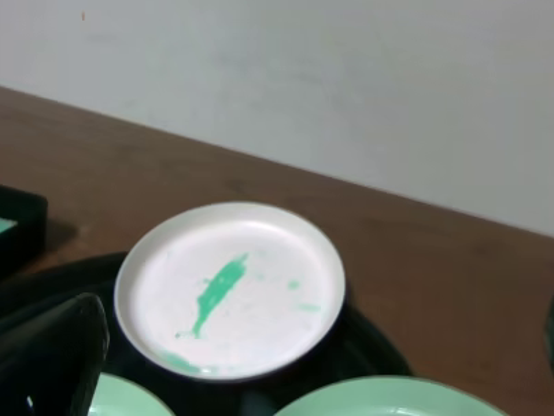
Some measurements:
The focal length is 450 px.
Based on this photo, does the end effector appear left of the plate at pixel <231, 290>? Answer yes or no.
no
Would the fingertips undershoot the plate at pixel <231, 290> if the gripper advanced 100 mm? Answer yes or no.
yes
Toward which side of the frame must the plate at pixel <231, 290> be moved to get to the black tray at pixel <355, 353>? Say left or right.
right
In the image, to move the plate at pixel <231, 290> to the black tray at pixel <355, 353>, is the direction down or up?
down
